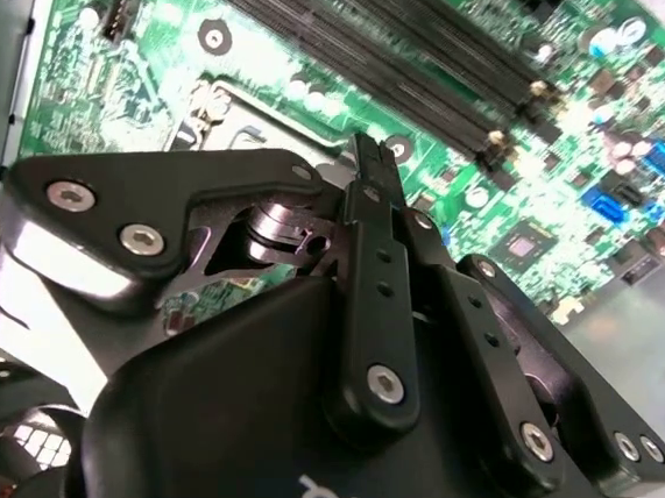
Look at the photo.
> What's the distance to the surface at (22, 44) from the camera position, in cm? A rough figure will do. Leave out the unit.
16
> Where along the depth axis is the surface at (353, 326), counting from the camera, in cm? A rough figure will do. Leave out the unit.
8
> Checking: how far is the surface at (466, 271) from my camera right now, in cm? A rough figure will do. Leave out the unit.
13
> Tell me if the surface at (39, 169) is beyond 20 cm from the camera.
no
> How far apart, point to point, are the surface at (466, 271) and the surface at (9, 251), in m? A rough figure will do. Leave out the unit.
0.11
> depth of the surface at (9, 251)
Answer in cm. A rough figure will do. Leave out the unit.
7
